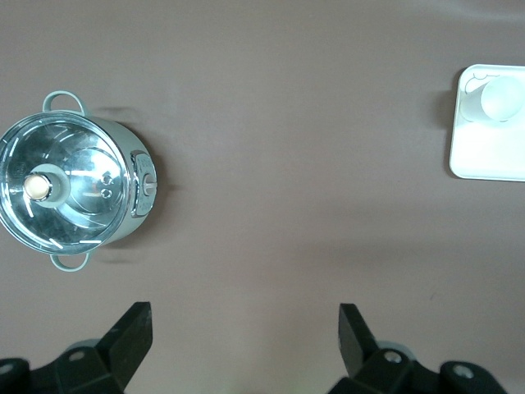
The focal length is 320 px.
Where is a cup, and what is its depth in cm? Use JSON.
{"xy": [498, 100], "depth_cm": 57.1}
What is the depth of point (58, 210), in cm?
58.4
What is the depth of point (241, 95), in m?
0.634
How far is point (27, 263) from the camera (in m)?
0.681
